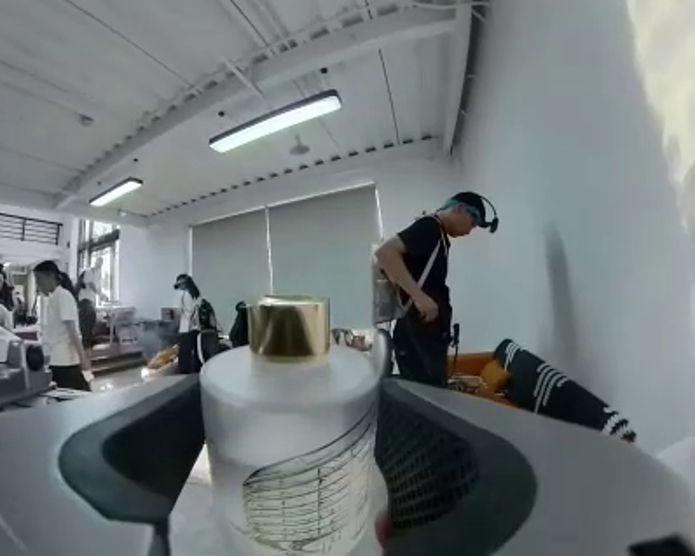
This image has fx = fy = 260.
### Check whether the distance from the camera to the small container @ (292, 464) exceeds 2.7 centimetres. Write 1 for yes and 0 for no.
1

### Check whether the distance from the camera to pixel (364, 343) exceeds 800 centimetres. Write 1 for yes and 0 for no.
0

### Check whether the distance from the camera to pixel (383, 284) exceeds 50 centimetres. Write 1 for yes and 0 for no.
1

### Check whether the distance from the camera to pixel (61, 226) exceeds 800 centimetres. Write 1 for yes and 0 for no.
0

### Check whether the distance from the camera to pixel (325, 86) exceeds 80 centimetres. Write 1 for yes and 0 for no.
1

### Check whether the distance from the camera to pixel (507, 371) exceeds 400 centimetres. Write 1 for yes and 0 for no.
0

